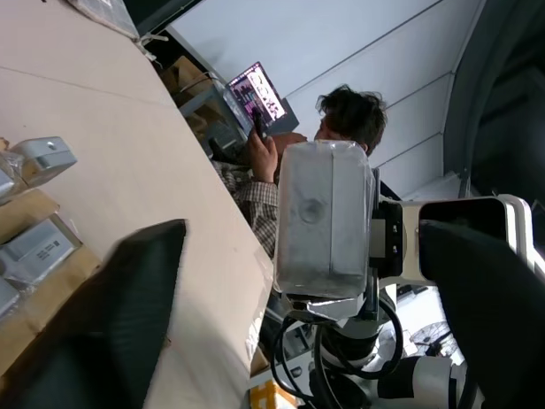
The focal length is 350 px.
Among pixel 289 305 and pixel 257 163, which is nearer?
pixel 289 305

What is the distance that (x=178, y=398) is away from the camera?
27.8cm

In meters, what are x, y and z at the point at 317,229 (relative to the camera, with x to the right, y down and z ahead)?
(0.013, 0.007, 0.101)

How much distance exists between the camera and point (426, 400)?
0.320 m

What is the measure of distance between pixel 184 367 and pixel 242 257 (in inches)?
11.47

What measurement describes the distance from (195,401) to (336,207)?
0.270 m

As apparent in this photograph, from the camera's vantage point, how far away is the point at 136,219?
355 mm

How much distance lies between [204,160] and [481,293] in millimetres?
647

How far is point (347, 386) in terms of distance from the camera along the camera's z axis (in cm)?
33.2

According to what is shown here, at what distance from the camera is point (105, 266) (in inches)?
2.85

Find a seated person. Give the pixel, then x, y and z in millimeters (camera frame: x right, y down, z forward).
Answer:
[343,125], at (186, -206, 918)

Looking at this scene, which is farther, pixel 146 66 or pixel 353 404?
pixel 146 66

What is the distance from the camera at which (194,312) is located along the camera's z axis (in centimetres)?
36.5

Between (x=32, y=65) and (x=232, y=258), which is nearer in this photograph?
(x=32, y=65)

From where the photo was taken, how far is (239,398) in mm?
365

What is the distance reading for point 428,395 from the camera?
32.0cm

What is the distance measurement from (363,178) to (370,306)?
0.090m

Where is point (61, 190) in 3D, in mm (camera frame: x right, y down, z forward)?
(-168, -11, 278)
